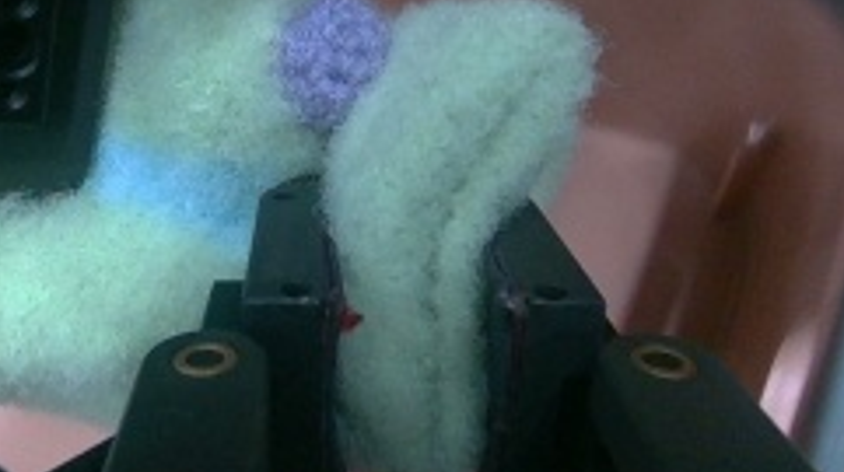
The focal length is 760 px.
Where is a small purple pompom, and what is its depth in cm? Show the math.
Pixel: (337, 33)
Opposite edges: (289, 97), (376, 10)
Size in pixels = √((376 − 289)² + (97 − 10)²) = 123 px
Physical size ≈ 1.6 cm
Depth = focal length × physical size / size in pixels = 760 × 1.6 / 123 = 9.9 cm
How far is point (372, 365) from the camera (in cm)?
8.6
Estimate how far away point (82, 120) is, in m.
0.085
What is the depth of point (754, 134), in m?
0.151
